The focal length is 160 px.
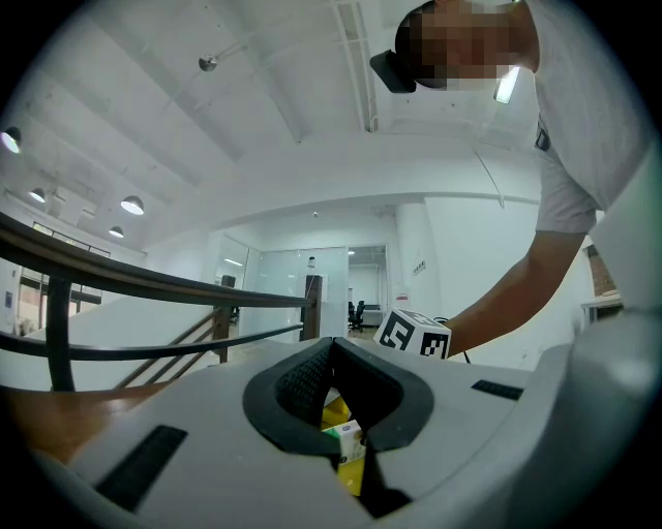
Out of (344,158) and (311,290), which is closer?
(311,290)

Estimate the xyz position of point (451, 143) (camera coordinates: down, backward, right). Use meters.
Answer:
(-1.962, -1.781, 1.939)

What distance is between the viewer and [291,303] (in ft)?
3.715

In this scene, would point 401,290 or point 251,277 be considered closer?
point 401,290

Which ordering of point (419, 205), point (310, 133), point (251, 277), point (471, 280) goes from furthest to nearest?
1. point (251, 277)
2. point (310, 133)
3. point (419, 205)
4. point (471, 280)

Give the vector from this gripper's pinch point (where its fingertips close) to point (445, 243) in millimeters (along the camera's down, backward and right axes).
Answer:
(-290, -1463, 1305)

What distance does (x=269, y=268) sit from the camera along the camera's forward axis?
4.614 m

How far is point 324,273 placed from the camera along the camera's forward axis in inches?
163.23

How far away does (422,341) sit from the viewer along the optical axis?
0.492 ft

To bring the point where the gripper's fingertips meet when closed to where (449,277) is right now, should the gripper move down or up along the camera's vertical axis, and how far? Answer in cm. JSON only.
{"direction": "down", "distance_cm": 9.9}

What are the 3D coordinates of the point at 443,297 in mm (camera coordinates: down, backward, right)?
(362, -1463, 1202)

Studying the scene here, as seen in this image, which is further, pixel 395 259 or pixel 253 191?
pixel 395 259

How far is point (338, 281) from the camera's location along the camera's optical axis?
400.8 centimetres

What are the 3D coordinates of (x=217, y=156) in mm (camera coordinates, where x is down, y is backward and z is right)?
(-2417, -2638, -2563)

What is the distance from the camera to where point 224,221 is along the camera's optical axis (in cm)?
256.3

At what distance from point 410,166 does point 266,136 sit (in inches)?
107.70

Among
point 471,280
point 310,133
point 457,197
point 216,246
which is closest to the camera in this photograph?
point 471,280

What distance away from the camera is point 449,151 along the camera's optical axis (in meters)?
1.758

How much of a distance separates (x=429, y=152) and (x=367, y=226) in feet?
8.109

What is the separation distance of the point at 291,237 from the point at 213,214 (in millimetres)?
2265

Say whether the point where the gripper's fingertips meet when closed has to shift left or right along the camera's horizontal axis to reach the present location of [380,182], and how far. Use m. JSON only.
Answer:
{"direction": "right", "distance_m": 0.638}

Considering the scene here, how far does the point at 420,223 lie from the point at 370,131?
69.29 inches

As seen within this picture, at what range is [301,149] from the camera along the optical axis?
2452 mm

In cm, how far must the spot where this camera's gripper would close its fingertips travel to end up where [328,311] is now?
395.9

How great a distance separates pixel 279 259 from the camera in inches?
180.03

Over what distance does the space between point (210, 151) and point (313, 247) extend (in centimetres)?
350.8

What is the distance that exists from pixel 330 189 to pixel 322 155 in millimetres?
796
